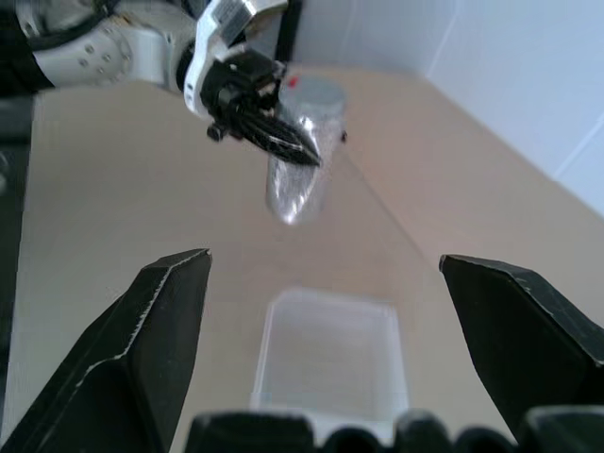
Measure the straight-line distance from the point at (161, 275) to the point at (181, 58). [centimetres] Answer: Roughly 26 cm.
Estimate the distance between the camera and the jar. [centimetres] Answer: Roughly 31 cm.
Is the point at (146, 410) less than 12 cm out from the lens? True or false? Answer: True.
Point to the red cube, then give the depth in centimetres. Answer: There isn't a red cube in this view.
